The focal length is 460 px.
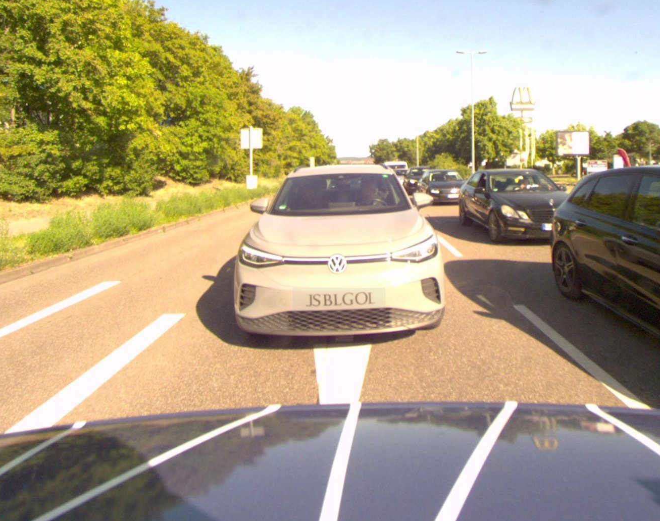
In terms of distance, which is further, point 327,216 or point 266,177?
point 266,177

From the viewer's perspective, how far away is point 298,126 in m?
75.7

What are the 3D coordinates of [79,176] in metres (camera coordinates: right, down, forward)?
(-11.28, -3.85, 21.09)

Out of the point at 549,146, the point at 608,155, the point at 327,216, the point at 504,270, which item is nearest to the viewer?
the point at 327,216

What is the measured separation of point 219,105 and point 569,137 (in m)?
40.8

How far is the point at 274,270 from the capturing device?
382 cm

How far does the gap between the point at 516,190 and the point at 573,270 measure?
6.94 metres

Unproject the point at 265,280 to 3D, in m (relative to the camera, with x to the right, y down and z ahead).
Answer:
(-0.54, 0.16, 4.13)

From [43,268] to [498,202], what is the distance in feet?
28.1

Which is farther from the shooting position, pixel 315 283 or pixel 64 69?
pixel 64 69

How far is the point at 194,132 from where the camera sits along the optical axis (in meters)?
28.0

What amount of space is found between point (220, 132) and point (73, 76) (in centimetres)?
1530

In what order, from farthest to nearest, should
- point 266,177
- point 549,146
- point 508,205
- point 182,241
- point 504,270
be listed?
point 549,146 > point 266,177 > point 182,241 > point 508,205 > point 504,270

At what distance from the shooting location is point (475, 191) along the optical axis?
10994mm

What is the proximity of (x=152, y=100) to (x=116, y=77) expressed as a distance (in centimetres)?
299

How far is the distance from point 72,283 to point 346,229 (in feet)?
18.2

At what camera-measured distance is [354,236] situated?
4.38 m

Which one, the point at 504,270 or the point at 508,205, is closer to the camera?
the point at 504,270

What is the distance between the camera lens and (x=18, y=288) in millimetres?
7815

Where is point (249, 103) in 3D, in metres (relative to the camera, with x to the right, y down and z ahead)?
(-7.92, -15.43, 43.75)

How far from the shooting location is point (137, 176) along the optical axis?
20445mm

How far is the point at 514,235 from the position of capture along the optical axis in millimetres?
8426

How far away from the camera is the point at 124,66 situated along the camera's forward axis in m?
16.4
